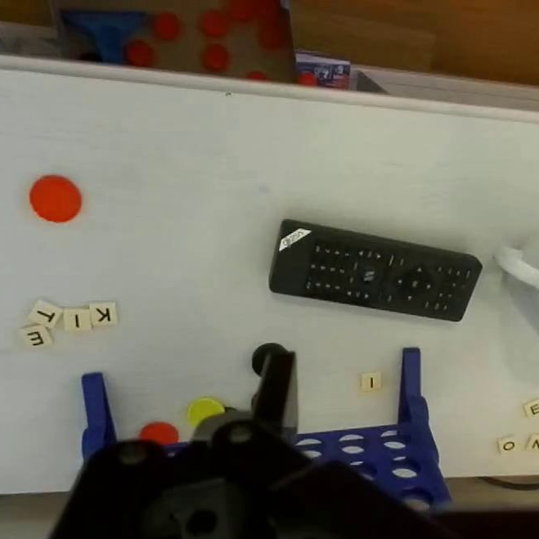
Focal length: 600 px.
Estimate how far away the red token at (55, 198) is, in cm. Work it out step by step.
True size: about 3.3 cm
Opposite edges: (55, 175), (55, 222)
Size in the image = 222 - 175 = 47 px
Distance from the camera = focal length * true size / size in the image = 600 * 3.3 / 47 = 42.1 cm
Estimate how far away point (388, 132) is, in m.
0.431
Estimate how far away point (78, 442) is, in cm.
52.0
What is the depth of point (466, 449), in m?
0.604
